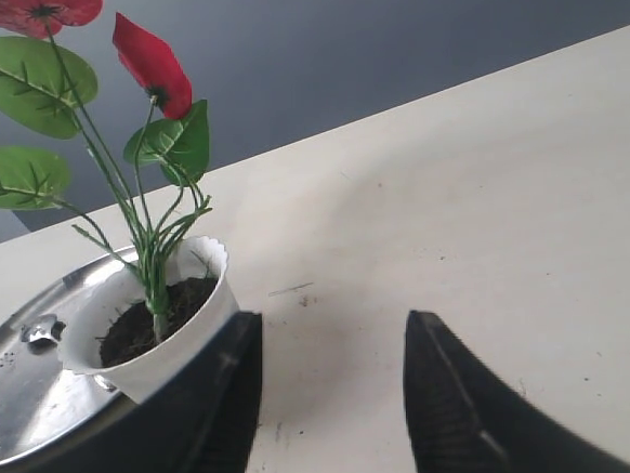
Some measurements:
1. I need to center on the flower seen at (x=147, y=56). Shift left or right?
left
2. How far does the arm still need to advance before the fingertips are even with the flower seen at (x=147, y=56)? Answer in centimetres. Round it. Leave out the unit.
40
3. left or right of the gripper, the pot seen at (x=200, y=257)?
left
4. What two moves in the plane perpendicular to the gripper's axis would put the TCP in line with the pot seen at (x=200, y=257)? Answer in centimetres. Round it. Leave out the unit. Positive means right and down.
-10, 10
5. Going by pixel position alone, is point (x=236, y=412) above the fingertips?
no
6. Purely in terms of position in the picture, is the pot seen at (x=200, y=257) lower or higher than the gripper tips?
higher
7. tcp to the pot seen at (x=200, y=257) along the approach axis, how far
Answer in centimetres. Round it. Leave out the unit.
27
